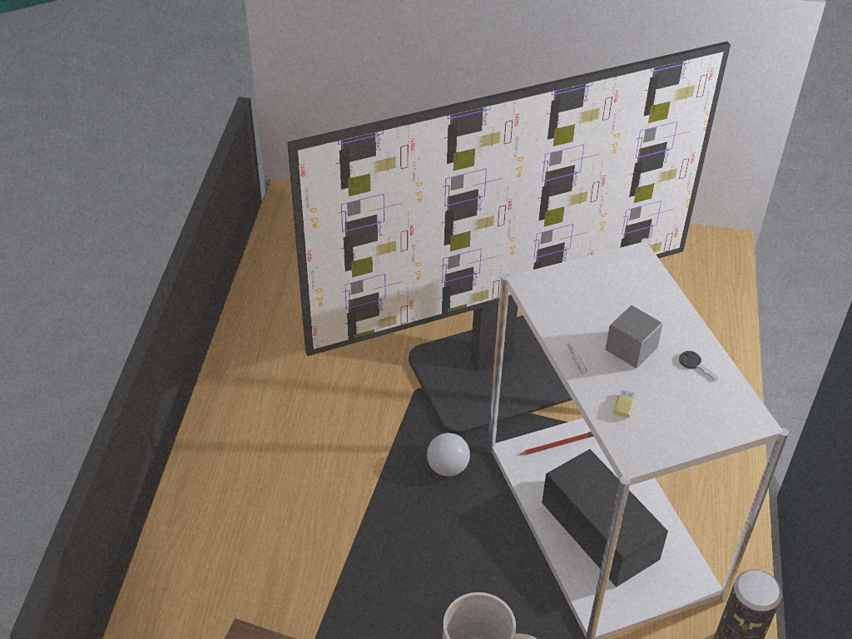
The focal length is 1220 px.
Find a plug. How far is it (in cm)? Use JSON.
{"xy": [624, 404], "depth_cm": 127.1}
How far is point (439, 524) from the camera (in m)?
1.565
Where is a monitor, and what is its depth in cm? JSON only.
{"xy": [492, 213], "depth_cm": 150.5}
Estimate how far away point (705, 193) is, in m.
1.924
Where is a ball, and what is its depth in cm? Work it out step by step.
Position in the image: (448, 454)
Opposite edges: (448, 433), (448, 476)
Span in the image = 476 − 433 = 43 px
Actual span ≈ 5.5 cm
Depth = focal length × actual span ÷ span in the image = 1220 × 5.5 ÷ 43 = 156.0 cm
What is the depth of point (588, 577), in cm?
150.0
